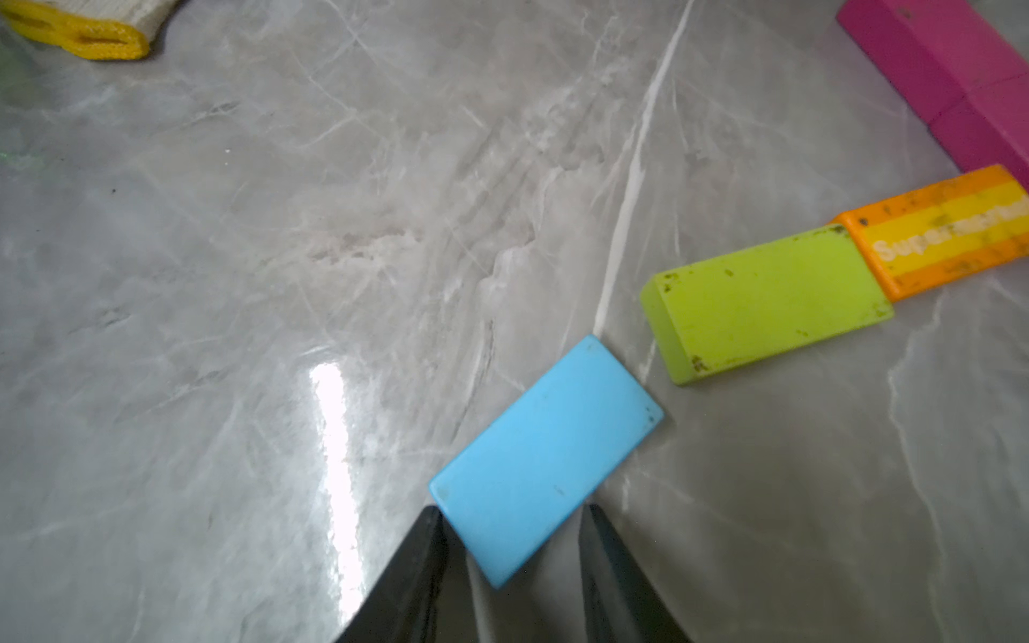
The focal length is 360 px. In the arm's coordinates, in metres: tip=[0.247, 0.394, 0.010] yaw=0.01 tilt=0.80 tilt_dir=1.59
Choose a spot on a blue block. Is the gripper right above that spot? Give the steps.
Blue block: pixel (545, 459)
Spot straight below the gripper: (513, 527)
Gap right in the image ≈ 0.008 m
Gap up in the image ≈ 0.015 m
Image right, in the arm's axes = (cos(yaw), sin(yaw)) = (cos(0.01), sin(0.01)) = (1.000, 0.010)
Image up, in the arm's axes = (-sin(yaw), cos(yaw)) = (-0.010, 1.000)
Move = gap right · image right + gap up · image up = 0.008 · (1.000, 0.010) + 0.015 · (-0.010, 1.000) = (0.008, 0.015) m
New position = tip + move = (0.247, 0.394) + (0.008, 0.015) = (0.255, 0.409) m
Length of the move = √(0.008² + 0.015²) = 0.017 m
Lined up (within 0.02 m)? 0.017 < 0.02, so yes
